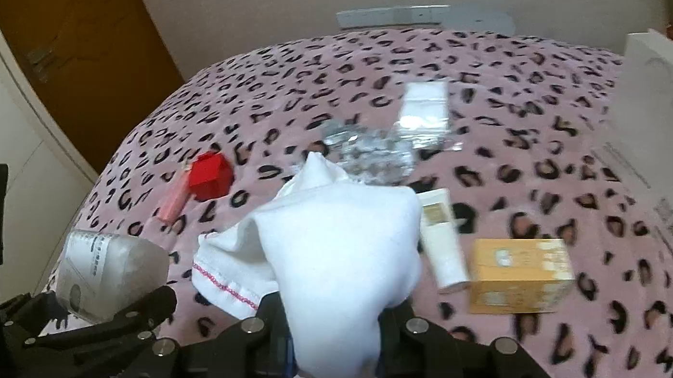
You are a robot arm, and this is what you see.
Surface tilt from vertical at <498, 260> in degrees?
76
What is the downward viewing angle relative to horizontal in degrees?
48
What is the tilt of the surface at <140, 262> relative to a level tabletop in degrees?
89
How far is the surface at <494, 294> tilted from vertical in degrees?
19
